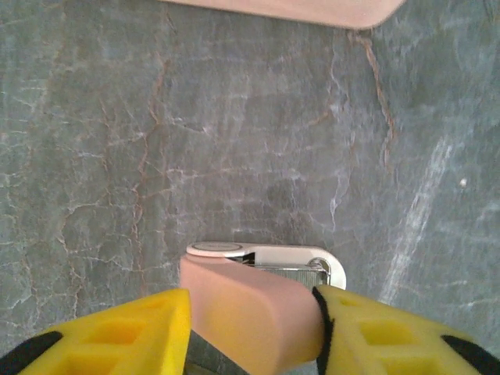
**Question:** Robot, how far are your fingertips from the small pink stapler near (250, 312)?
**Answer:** 12 mm

